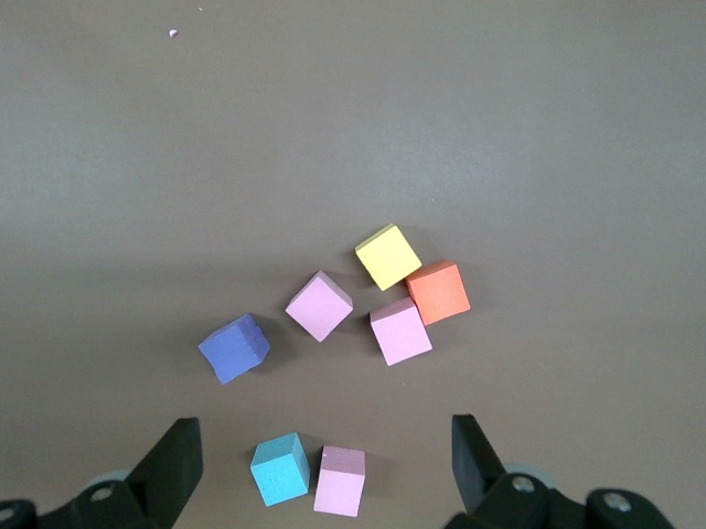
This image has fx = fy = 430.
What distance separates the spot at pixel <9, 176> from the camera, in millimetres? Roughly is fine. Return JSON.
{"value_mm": 560}
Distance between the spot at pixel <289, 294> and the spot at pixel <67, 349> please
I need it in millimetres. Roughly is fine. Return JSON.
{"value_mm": 323}
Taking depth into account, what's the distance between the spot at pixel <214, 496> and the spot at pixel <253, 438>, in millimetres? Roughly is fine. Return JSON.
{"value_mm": 111}
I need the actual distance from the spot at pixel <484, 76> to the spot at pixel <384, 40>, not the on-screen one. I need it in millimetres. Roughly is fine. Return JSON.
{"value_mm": 136}
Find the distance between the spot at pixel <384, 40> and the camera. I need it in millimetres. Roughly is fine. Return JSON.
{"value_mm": 537}
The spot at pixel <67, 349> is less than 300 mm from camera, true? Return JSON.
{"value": false}
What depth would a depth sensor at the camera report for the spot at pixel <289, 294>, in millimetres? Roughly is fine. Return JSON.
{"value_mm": 582}
